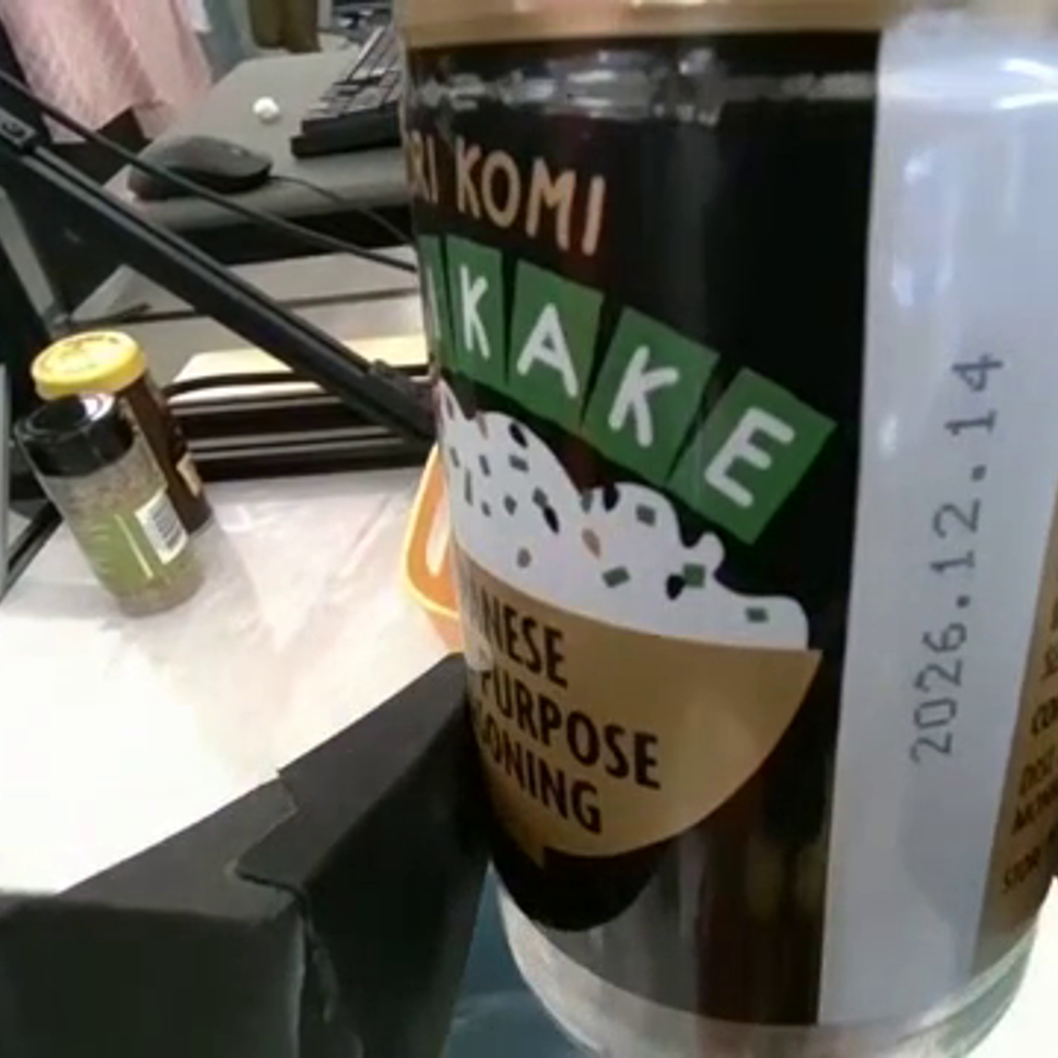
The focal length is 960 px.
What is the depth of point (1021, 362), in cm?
6.2
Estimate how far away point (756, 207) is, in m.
0.056
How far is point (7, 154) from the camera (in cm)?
44.5
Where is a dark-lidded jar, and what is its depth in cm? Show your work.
Position in the image: (95, 468)
Edge pixels: (56, 401), (177, 603)
Apparent size = √((177 − 56)² + (603 − 401)²) = 235 px
Actual size ≈ 11.0 cm
Depth = focal length × actual size ÷ apparent size = 960 × 11.0 ÷ 235 = 44.9 cm
